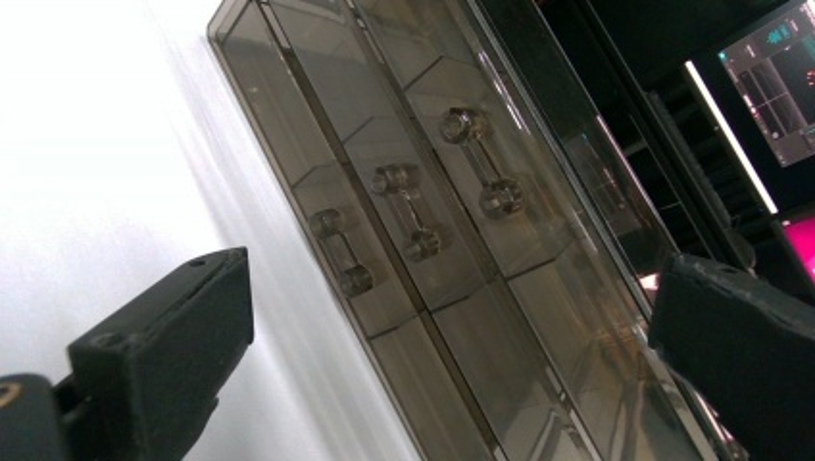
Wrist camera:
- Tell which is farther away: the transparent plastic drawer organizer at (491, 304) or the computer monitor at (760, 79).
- In this photo, of the transparent plastic drawer organizer at (491, 304) and the computer monitor at (760, 79), the more distant one is the computer monitor.
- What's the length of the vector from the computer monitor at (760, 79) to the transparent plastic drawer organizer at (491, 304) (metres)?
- A straight line from the computer monitor at (760, 79) to the transparent plastic drawer organizer at (491, 304) would be 1.442 m long.
